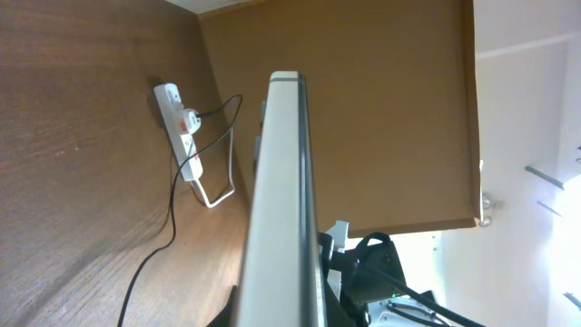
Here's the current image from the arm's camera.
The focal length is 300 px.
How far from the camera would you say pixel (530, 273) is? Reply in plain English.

From the lens, pixel (530, 273) is about 282.9 centimeters away.

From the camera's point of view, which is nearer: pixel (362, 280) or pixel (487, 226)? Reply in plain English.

Between pixel (362, 280) and pixel (487, 226), the one closer to the camera is pixel (362, 280).

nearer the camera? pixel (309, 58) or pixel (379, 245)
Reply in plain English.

The nearer to the camera, of pixel (309, 58) and pixel (379, 245), is pixel (379, 245).

